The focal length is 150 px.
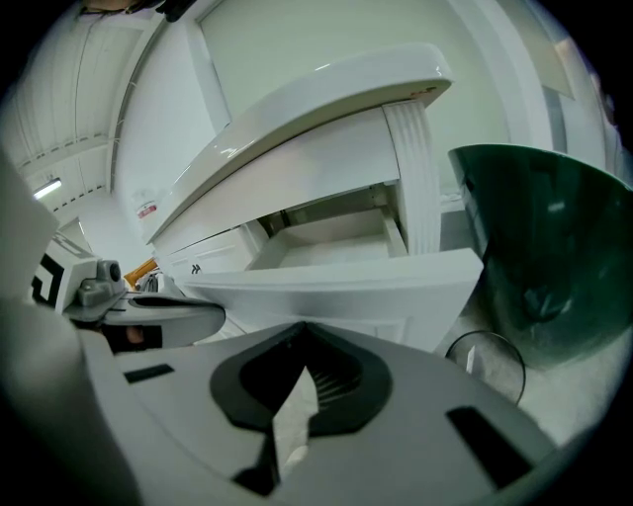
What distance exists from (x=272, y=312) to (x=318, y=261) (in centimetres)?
18.3

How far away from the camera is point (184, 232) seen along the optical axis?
1.129 ft

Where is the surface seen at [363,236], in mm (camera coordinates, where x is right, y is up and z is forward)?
(105, 34, 295)

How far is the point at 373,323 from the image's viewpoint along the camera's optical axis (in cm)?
9.1

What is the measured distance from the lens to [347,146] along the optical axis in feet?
0.502

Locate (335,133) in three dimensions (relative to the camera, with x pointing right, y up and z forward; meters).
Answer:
(0.028, 0.142, 0.148)

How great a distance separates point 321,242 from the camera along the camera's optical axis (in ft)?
1.091

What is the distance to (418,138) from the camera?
120 mm

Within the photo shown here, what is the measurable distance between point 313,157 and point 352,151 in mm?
50

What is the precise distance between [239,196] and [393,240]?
253 millimetres

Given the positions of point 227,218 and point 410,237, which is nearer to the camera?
point 410,237

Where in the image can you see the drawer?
(336, 283)

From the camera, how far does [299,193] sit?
0.204 m

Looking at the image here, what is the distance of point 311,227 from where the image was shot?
0.321 meters

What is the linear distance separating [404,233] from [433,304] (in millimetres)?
165

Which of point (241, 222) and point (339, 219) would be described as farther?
point (339, 219)

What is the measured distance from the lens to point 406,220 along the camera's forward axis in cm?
18.0

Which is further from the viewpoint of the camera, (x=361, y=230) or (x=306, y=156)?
(x=361, y=230)
